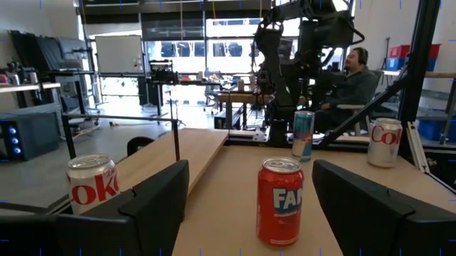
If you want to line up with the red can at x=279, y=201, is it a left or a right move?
right
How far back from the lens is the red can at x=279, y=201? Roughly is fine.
31 cm
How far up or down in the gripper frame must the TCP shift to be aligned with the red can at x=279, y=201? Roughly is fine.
down by 14 cm
